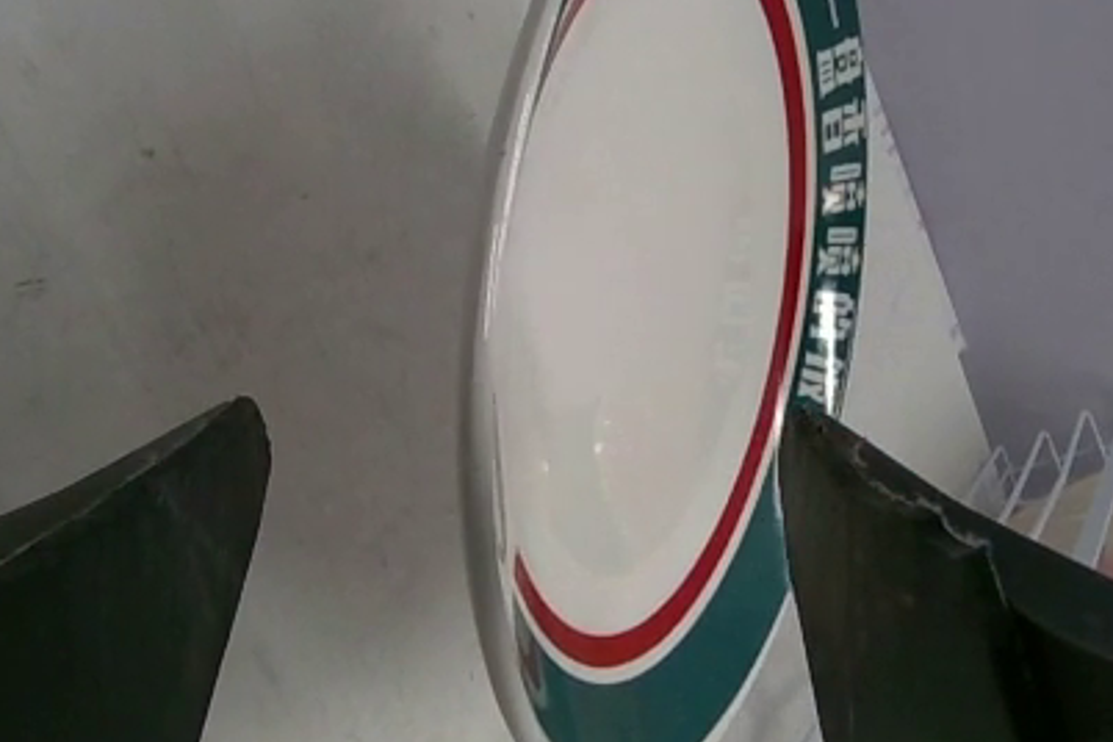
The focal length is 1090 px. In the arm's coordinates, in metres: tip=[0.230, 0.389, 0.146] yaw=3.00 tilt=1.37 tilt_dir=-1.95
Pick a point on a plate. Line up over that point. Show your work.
Plate: pixel (676, 197)
Where the gripper would land: (503, 433)
Offset right in the image ≈ 0.078 m
Offset up in the image ≈ 0.076 m
Image right, in the arm's axes = (cos(yaw), sin(yaw)) = (cos(3.00), sin(3.00)) = (-0.990, 0.141)
Image up, in the arm's axes = (-sin(yaw), cos(yaw)) = (-0.141, -0.990)
Move = offset right · image right + offset up · image up = 0.078 · (-0.990, 0.141) + 0.076 · (-0.141, -0.990) = (-0.088, -0.064) m
Target = tip + move = (0.230, 0.389) + (-0.088, -0.064) = (0.142, 0.325) m
Distance to move = √((-0.088)² + (-0.064)²) = 0.109 m
Lined up to begin with (within 0.02 m)? 0.109 ≥ 0.02, so no
